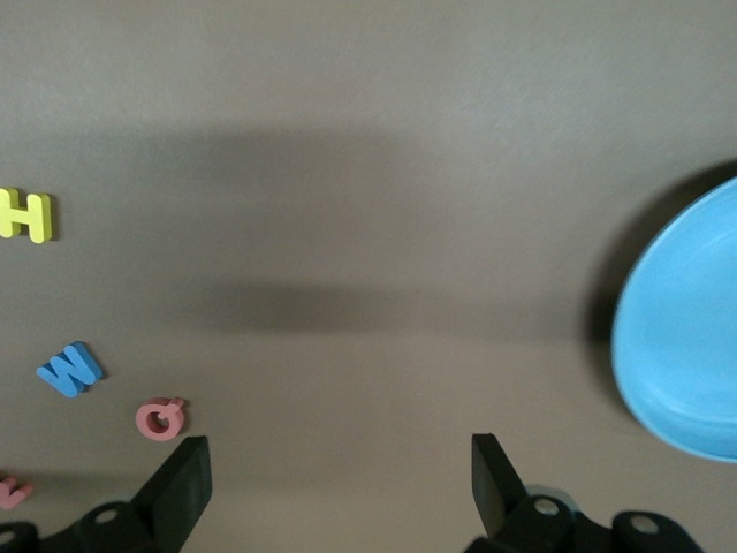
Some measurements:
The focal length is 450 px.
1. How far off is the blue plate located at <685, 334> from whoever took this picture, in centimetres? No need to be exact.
Maybe 28 centimetres.
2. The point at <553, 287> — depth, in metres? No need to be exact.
Around 0.29 metres.
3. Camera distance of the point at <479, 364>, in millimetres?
It's 304 millimetres away.
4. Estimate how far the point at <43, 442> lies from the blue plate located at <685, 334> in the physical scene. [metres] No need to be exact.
Straight line: 0.47 metres.
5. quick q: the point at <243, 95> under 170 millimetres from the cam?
No
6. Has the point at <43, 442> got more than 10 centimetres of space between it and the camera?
Yes
